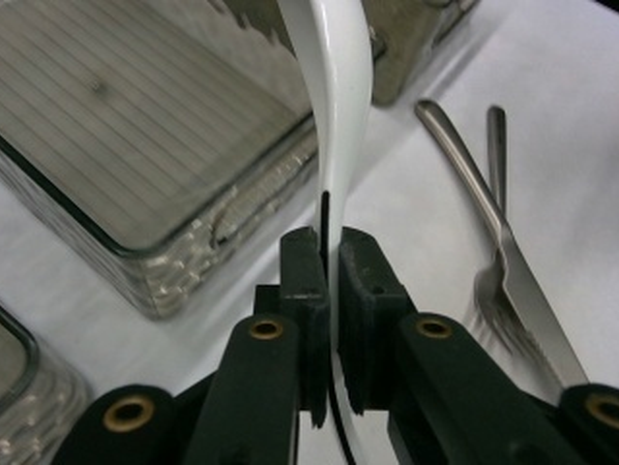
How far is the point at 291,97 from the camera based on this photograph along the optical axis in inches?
10.21

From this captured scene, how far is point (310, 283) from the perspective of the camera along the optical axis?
0.260ft

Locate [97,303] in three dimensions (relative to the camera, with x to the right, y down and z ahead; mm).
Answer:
(-97, 32, 187)

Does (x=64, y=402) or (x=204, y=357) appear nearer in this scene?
(x=64, y=402)

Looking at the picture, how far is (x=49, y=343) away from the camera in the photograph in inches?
6.90

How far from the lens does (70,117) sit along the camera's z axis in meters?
0.227

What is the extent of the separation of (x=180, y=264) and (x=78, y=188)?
0.094 metres

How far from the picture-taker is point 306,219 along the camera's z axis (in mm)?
232

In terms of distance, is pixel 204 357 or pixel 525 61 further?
pixel 525 61

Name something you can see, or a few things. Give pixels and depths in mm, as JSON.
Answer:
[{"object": "handle", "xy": [335, 124], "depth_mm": 91}]

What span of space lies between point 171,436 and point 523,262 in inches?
8.79

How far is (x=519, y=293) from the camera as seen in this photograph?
222 mm

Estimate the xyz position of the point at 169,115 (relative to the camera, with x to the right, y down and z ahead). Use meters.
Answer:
(-0.082, -0.069, 0.242)

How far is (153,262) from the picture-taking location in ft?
0.448

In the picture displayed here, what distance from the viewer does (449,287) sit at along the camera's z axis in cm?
23.1

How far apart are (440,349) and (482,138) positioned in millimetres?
259

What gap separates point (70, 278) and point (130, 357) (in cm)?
4.8

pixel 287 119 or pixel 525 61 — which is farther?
pixel 525 61
